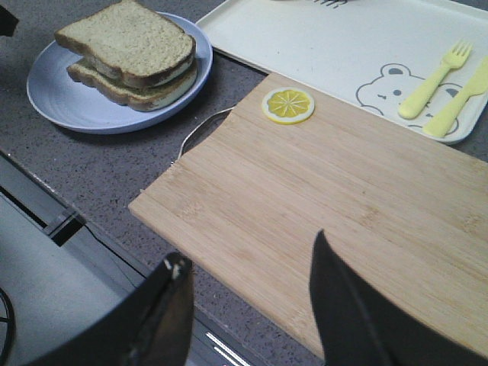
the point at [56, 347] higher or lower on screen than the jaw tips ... lower
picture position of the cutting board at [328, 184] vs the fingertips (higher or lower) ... higher
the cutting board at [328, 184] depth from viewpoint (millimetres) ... 355
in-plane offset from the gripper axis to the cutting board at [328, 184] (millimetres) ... right: 77 / down: 63
